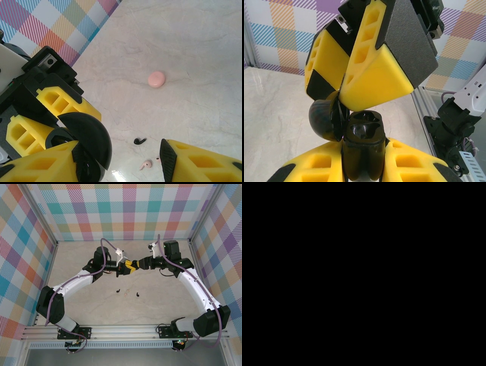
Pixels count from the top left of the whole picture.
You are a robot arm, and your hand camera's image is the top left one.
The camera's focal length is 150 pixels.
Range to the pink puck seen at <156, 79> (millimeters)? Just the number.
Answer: 418
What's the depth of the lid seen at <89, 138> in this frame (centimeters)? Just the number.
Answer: 9
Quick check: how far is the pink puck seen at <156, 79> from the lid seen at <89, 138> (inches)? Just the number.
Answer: 14
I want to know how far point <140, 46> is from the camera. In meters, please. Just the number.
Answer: 0.54
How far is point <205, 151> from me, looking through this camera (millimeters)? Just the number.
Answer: 72
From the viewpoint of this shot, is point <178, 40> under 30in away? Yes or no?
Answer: yes
